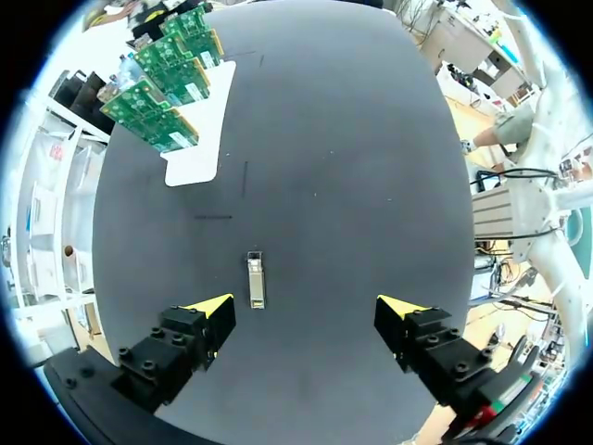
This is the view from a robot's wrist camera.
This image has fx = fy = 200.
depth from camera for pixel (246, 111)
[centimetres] 22.4 centimetres.
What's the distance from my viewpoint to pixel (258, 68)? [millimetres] 233 millimetres.
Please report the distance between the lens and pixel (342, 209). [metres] 0.214 metres.
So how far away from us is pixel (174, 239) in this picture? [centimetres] 20.8 centimetres.
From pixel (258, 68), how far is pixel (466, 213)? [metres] 0.397 metres.
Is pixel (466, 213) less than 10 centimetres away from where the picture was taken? No.
